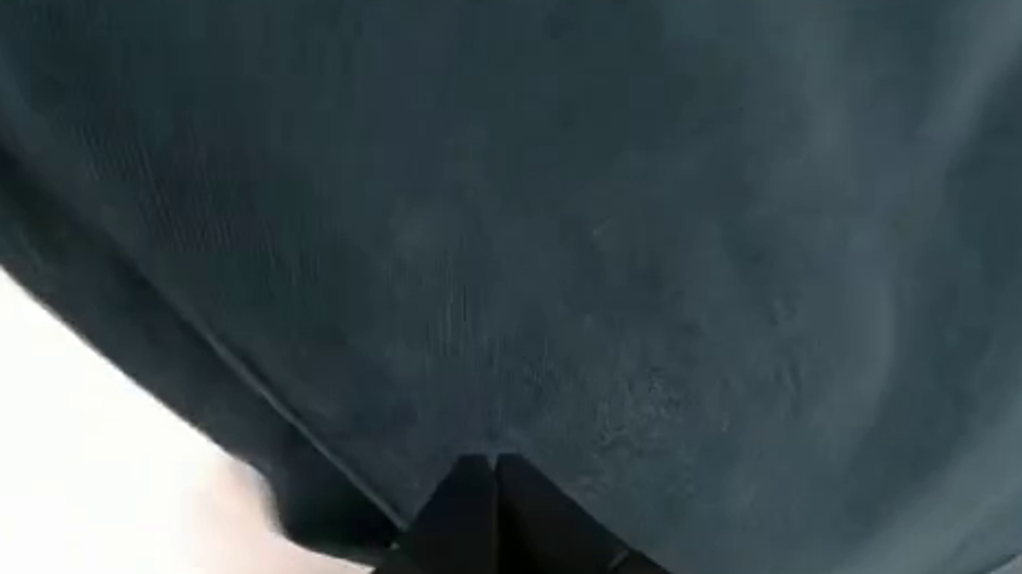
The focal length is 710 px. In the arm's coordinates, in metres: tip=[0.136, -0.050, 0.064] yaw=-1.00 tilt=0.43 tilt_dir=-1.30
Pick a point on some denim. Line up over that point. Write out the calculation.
Denim: at (660, 229)
Spot straight below the gripper: (380, 360)
Offset right in the image ≈ 0.067 m
Offset up in the image ≈ 0.021 m
Image right, in the arm's axes = (cos(yaw), sin(yaw)) = (cos(-1.00), sin(-1.00)) = (0.540, -0.841)
Image up, in the arm's axes = (-sin(yaw), cos(yaw)) = (0.841, 0.540)
Move = offset right × image right + offset up × image up = 0.067 × (0.540, -0.841) + 0.021 × (0.841, 0.540) = (0.054, -0.045) m
Goal = tip + move = (0.136, -0.050) + (0.054, -0.045) = (0.190, -0.095) m
Length of the move = √(0.054² + (-0.045)²) = 0.070 m
Lined up before moving (within 0.02 m)? 0.070 ≥ 0.02, so no
